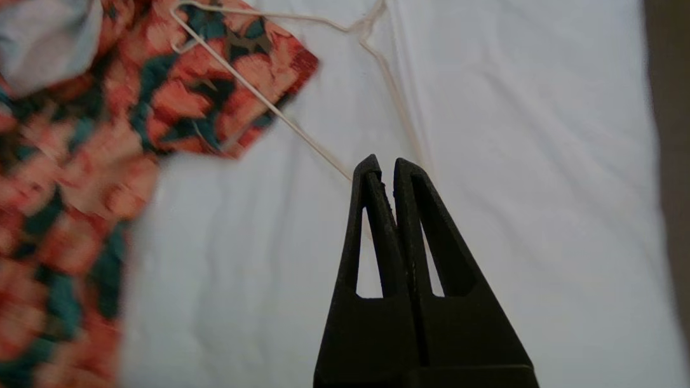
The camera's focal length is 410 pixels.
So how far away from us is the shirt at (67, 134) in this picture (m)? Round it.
0.46
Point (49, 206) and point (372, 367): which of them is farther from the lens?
point (49, 206)
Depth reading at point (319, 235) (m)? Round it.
0.37
